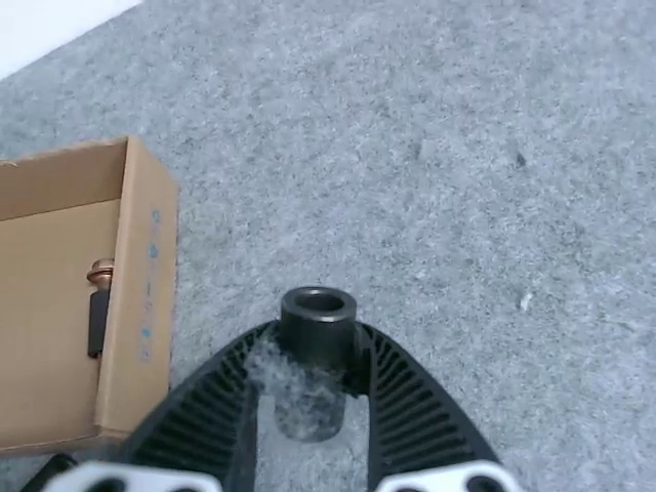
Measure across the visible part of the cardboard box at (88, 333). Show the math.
Actual size ~ 15.4 cm
Endpoints: (88, 142), (88, 443)
Size in the image = 443 - 142 = 301 px
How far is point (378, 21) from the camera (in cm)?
32.7
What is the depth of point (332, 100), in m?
0.302
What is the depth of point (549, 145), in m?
0.263
